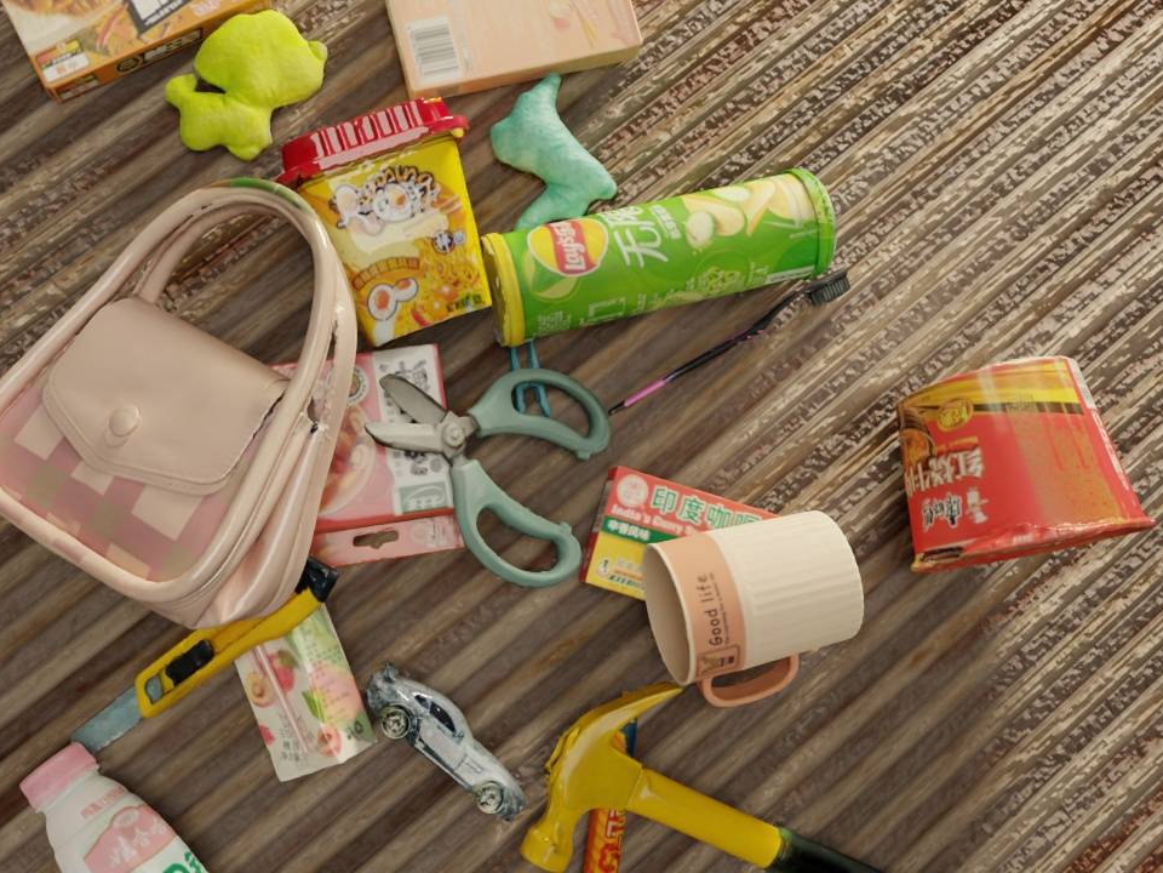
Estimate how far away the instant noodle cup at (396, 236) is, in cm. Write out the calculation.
Edges: (358, 116), (433, 324)
Physical size across the line of sight ≈ 13.4 cm
Apparent size = √((433 - 358)² + (324 - 116)²) = 221 px
Focal length ≈ 1110 px
Depth = focal length · physical size / apparent size = 1110 · 13.4 / 221 = 67.3 cm
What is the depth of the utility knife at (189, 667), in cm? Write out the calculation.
Edges: (72, 739), (336, 572)
Physical size across the line of sight ≈ 18.0 cm
Apparent size = √((336 - 72)² + (739 - 572)²) = 312 px
Depth = focal length · physical size / apparent size = 1110 · 18.0 / 312 = 64.0 cm
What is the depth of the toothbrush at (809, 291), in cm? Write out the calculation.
Edges: (608, 410), (850, 283)
Physical size across the line of sight ≈ 18.0 cm
Apparent size = √((850 - 608)² + (410 - 283)²) = 273 px
Depth = focal length · physical size / apparent size = 1110 · 18.0 / 273 = 73.2 cm
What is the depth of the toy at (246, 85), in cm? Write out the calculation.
Edges: (294, 23), (185, 147)
Physical size across the line of sight ≈ 10.5 cm
Apparent size = √((294 - 185)² + (147 - 23)²) = 165 px
Depth = focal length · physical size / apparent size = 1110 · 10.5 / 165 = 70.6 cm
